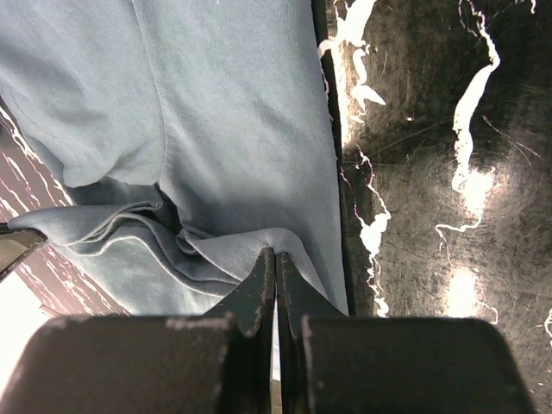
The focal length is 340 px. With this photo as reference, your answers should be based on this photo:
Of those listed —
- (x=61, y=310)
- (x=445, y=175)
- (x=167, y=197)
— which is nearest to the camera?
(x=445, y=175)

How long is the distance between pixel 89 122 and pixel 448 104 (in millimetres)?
191

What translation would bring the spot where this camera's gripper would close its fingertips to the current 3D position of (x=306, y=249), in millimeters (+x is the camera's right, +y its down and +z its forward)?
(17, 3, 41)

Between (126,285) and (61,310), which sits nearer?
(126,285)

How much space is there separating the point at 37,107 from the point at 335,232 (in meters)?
0.195

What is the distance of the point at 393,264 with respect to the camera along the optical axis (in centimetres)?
17.5

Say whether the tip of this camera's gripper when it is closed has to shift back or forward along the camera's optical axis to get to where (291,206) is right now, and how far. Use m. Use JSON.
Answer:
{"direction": "forward", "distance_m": 0.030}

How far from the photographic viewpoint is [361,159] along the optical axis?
14.9 centimetres

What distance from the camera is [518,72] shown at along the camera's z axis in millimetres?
104

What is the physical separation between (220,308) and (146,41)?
5.35 inches

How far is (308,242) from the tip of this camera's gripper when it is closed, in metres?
0.042

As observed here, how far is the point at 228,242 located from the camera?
18.0 cm

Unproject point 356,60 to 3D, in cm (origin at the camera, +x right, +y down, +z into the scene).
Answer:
(2.9, -5.6, 12.6)

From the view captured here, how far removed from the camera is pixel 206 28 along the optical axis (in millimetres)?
142

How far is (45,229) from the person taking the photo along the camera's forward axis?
24.2 cm

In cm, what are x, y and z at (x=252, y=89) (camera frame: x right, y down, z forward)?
(-1.2, -5.4, 15.0)

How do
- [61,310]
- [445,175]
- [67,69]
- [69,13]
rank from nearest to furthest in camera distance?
[445,175]
[69,13]
[67,69]
[61,310]

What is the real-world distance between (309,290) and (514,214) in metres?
0.093

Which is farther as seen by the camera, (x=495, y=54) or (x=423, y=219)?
(x=423, y=219)

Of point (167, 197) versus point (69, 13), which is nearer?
point (69, 13)

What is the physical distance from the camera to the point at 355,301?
0.208 m

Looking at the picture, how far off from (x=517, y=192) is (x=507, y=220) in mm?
13

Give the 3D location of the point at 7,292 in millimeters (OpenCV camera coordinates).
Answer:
(-573, 173, 703)

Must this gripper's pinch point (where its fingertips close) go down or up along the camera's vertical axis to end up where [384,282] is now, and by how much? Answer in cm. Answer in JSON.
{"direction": "down", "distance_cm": 2.0}

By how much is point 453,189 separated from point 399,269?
5.6 centimetres

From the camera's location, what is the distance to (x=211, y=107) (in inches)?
6.51

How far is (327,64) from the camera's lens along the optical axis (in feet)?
0.433
